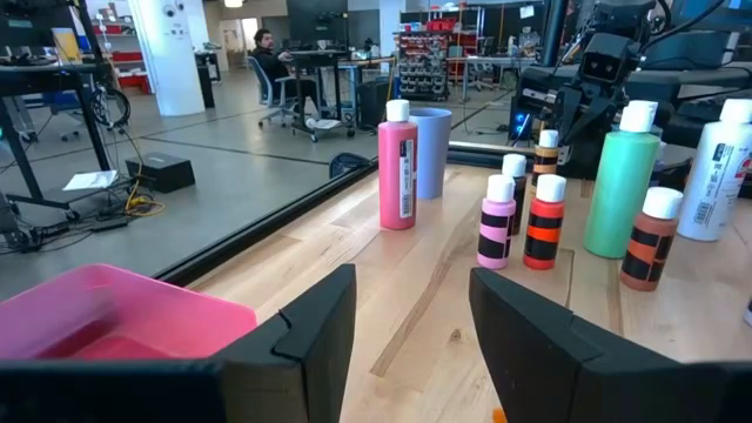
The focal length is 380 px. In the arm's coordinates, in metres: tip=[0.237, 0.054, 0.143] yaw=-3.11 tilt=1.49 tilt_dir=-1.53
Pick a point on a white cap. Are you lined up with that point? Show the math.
White cap: pixel (662, 206)
Going straight down, the gripper lands: below the picture
Offset right in the picture ≈ 0.238 m
Offset up in the picture ≈ 0.219 m
Picture right, in the arm's axes = (cos(yaw), sin(yaw)) = (cos(-3.11), sin(-3.11)) = (-1.000, -0.032)
Picture up, in the arm's axes = (-sin(yaw), cos(yaw)) = (0.032, -1.000)
Move = offset right × picture right + offset up × picture up = 0.238 × (-1.000, -0.032) + 0.219 × (0.032, -1.000) = (-0.231, -0.227) m
Target = tip + move = (0.237, 0.054) + (-0.231, -0.227) = (0.006, -0.173) m
Distance to move = √((-0.231)² + (-0.227)²) = 0.324 m
Lined up (within 0.02 m)? 0.324 ≥ 0.02, so no
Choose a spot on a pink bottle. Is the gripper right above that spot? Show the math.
Pink bottle: pixel (397, 131)
Going straight down, the gripper lands: below the picture
Offset right in the picture ≈ 0.008 m
Offset up in the picture ≈ 0.356 m
Picture right, in the arm's axes = (cos(yaw), sin(yaw)) = (cos(-3.11), sin(-3.11)) = (-1.000, -0.032)
Picture up, in the arm's axes = (-sin(yaw), cos(yaw)) = (0.032, -1.000)
Move = offset right × picture right + offset up × picture up = 0.008 × (-1.000, -0.032) + 0.356 × (0.032, -1.000) = (0.003, -0.356) m
Target = tip + move = (0.237, 0.054) + (0.003, -0.356) = (0.240, -0.302) m
Distance to move = √(0.003² + (-0.356)²) = 0.356 m
Lined up (within 0.02 m)? 0.356 ≥ 0.02, so no
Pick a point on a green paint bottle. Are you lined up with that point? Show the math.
Green paint bottle: pixel (630, 147)
Going straight down, the gripper lands: below the picture
Offset right in the picture ≈ 0.240 m
Offset up in the picture ≈ 0.284 m
Picture right, in the arm's axes = (cos(yaw), sin(yaw)) = (cos(-3.11), sin(-3.11)) = (-1.000, -0.032)
Picture up, in the arm's axes = (-sin(yaw), cos(yaw)) = (0.032, -1.000)
Move = offset right × picture right + offset up × picture up = 0.240 × (-1.000, -0.032) + 0.284 × (0.032, -1.000) = (-0.231, -0.292) m
Target = tip + move = (0.237, 0.054) + (-0.231, -0.292) = (0.006, -0.238) m
Distance to move = √((-0.231)² + (-0.292)²) = 0.372 m
Lined up (within 0.02 m)? 0.372 ≥ 0.02, so no
